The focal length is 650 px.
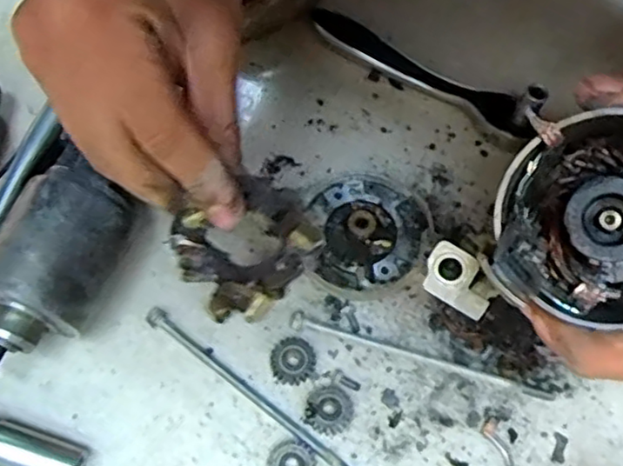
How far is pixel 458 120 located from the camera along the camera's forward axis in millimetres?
374

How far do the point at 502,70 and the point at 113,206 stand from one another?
0.800 feet

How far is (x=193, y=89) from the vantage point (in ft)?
0.76

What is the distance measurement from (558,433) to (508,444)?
0.03m

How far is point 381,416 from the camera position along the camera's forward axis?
0.983 ft

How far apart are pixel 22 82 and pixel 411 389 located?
0.27 metres

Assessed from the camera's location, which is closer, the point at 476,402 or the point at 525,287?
the point at 525,287

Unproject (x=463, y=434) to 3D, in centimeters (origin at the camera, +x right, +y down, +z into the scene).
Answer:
(7.0, 9.2, 29.9)

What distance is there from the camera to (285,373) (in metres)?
0.30

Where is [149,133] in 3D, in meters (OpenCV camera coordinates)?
(-0.053, -0.033, 0.214)

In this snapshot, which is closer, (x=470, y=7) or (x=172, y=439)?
(x=172, y=439)

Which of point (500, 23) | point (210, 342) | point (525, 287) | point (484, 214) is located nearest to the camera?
point (525, 287)

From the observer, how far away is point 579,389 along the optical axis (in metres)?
0.31

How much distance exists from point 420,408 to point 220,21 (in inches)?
7.52

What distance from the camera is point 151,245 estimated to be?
332mm

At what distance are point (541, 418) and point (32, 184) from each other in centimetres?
25.6

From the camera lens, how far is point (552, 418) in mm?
304

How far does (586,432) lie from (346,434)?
11.1 cm

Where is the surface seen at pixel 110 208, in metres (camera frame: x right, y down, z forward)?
(-0.089, -0.011, 0.289)

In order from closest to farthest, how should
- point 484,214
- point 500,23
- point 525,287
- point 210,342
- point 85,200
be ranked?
point 525,287 → point 85,200 → point 210,342 → point 484,214 → point 500,23

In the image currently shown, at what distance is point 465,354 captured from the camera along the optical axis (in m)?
0.32

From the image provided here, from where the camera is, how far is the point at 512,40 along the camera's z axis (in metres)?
0.41

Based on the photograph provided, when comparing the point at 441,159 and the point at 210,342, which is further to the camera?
the point at 441,159
